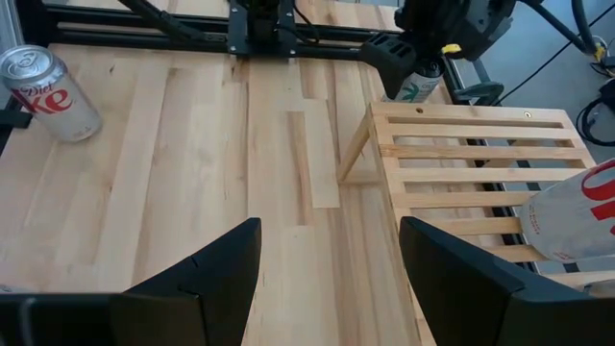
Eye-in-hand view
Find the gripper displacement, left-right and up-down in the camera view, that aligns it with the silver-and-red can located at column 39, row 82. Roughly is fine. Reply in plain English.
The end effector points straight at the silver-and-red can located at column 39, row 82 after shifting 316 mm left and 31 mm up.
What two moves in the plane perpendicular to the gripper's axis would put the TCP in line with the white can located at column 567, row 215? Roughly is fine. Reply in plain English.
The sideways and vertical offset from the gripper's axis to the white can located at column 567, row 215 is 195 mm right and 60 mm down.
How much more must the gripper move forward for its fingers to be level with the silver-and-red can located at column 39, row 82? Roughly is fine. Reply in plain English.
Projected onto the approach axis, the distance from the fingertips to the silver-and-red can located at column 39, row 82 comes to 273 mm.
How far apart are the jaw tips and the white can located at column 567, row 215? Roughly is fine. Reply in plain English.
The white can located at column 567, row 215 is located 237 mm from the end effector's fingertips.
